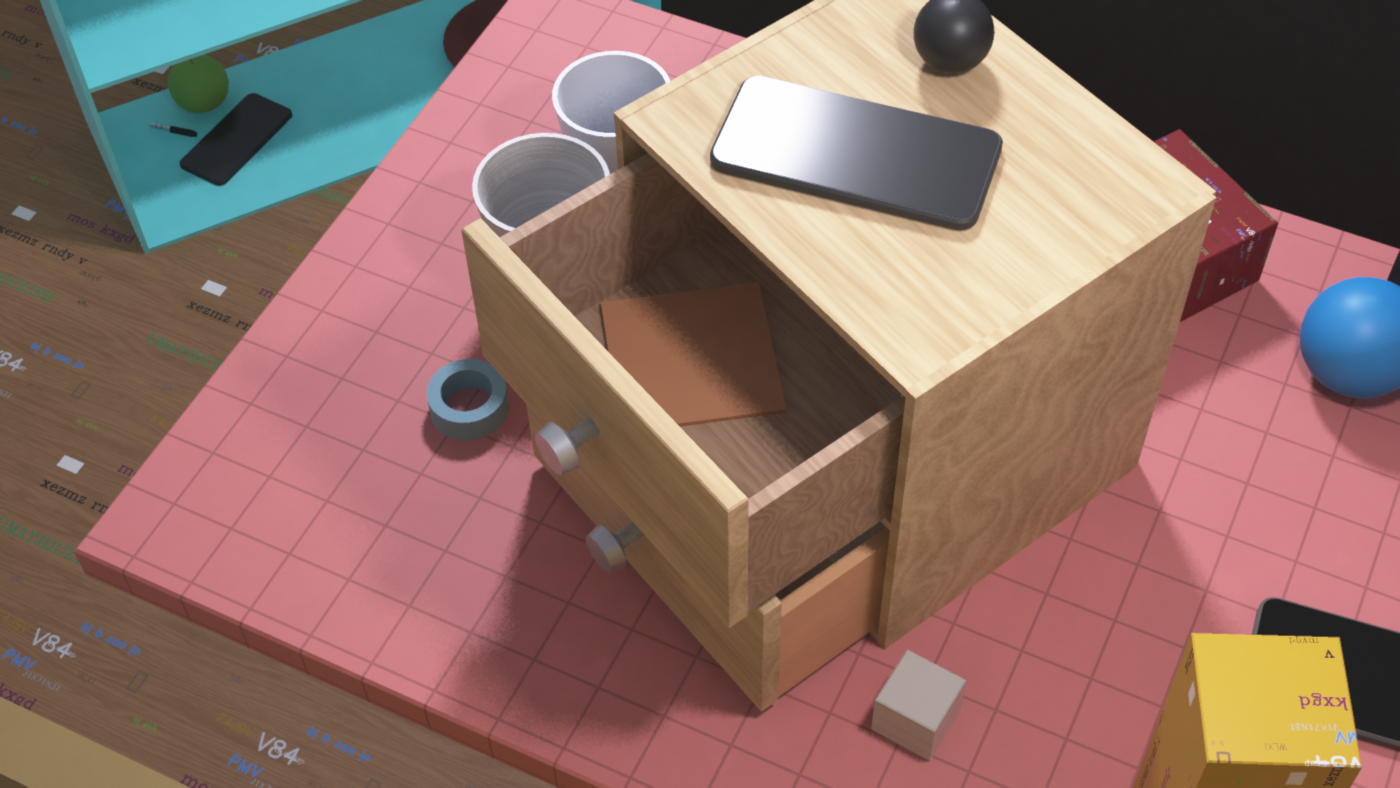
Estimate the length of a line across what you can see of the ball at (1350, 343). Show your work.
Physical span ≈ 7.1 cm
Edges: (1350, 278), (1350, 396)
Span in the image = 396 − 278 = 118 px
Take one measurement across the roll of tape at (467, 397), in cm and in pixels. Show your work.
Physical span ≈ 5.3 cm
Edges: (460, 360), (475, 439)
Span in the image = √((475 − 460)² + (439 − 360)²) = 80 px
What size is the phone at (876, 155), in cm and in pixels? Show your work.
Physical span ≈ 14.2 cm
Edges: (725, 120), (990, 183)
Span in the image = √((990 − 725)² + (183 − 120)²) = 272 px
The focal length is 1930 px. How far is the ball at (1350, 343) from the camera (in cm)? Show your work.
Distance from the camera = focal length × physical span ÷ span in the image = 1930 × 7.1 ÷ 118 = 116.1 cm
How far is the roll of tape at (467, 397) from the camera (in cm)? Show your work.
Distance from the camera = focal length × physical span ÷ span in the image = 1930 × 5.3 ÷ 80 = 127.9 cm
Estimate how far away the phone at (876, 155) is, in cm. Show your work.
Distance from the camera = focal length × physical span ÷ span in the image = 1930 × 14.2 ÷ 272 = 100.8 cm
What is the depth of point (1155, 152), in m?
1.001
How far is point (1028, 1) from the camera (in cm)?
155.6
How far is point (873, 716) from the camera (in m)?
1.061
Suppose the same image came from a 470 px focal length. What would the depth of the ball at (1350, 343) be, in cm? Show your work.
Distance from the camera = focal length × physical span ÷ span in the image = 470 × 7.1 ÷ 118 = 28.3 cm
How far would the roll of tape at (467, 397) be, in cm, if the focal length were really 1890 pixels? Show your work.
Distance from the camera = focal length × physical span ÷ span in the image = 1890 × 5.3 ÷ 80 = 125.2 cm
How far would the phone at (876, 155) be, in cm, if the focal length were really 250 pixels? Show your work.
Distance from the camera = focal length × physical span ÷ span in the image = 250 × 14.2 ÷ 272 = 13.1 cm
